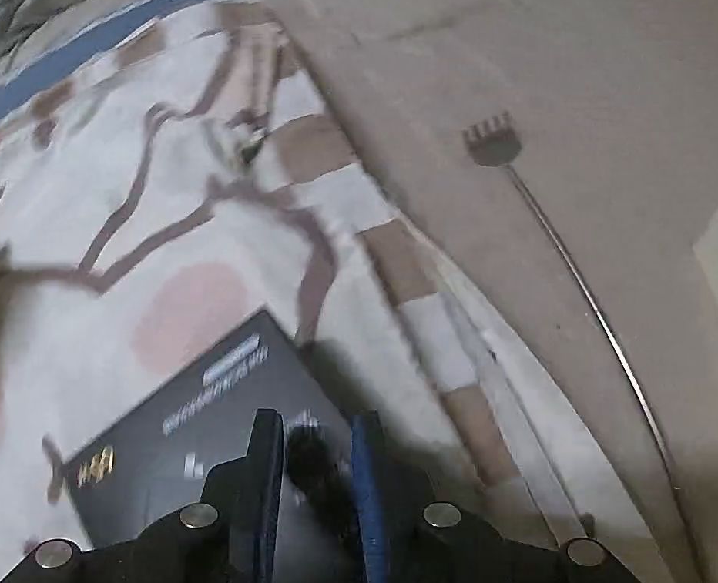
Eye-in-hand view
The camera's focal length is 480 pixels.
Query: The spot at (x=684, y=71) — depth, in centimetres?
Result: 24.7 cm
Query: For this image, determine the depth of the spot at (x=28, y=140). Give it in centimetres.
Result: 27.6 cm
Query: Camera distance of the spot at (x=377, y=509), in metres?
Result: 0.083 m
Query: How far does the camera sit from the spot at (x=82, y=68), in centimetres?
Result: 28.6 cm
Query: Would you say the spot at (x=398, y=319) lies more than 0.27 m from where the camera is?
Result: No
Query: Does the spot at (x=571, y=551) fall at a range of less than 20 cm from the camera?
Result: Yes
